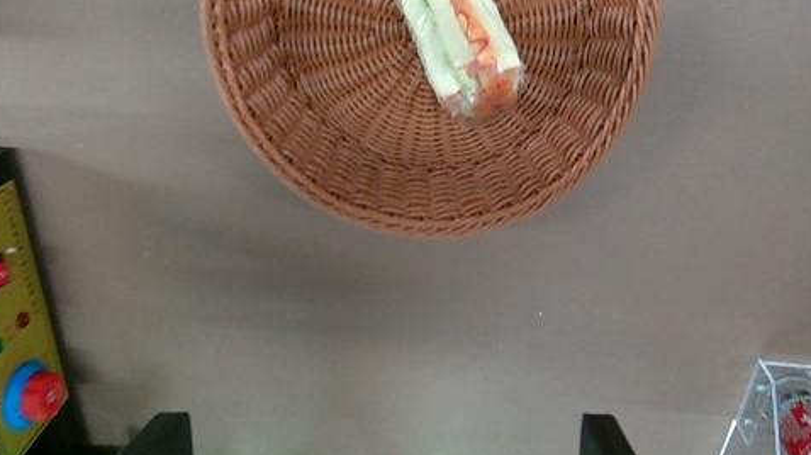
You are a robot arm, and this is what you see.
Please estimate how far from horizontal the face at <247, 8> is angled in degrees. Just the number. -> 62
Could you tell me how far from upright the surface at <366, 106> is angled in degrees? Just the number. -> 79
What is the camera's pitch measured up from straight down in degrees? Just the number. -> 28
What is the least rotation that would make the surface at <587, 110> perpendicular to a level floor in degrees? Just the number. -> 29
